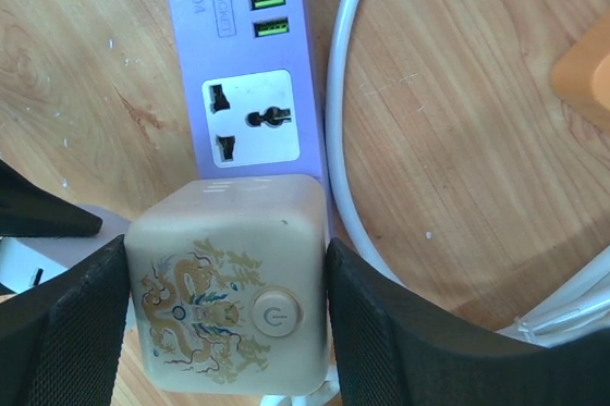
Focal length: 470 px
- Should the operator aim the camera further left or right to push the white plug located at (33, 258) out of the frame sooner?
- right
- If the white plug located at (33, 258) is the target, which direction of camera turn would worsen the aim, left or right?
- right
